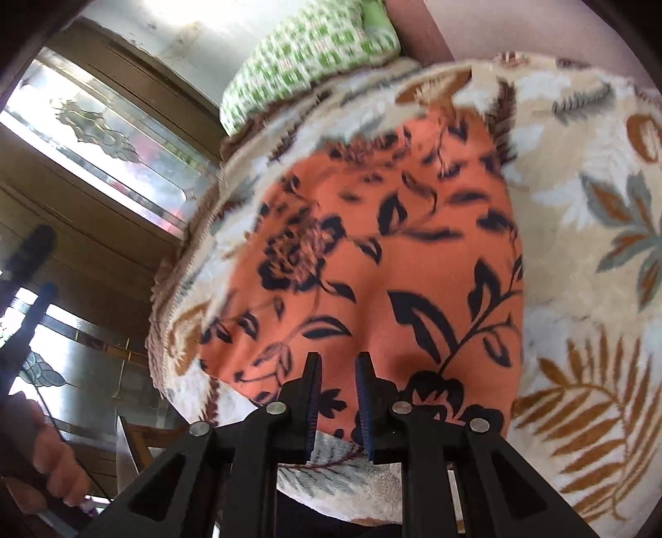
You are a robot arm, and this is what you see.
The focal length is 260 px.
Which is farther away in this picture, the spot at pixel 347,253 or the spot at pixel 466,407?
The spot at pixel 347,253.
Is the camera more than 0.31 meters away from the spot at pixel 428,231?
No.
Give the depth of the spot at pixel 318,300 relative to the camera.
About 0.156 meters.
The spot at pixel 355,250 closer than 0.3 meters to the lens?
Yes.
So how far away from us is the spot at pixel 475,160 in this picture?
About 0.144 meters.
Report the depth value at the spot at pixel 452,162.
About 0.152 meters.
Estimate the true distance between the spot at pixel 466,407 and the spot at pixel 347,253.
About 0.111 meters.
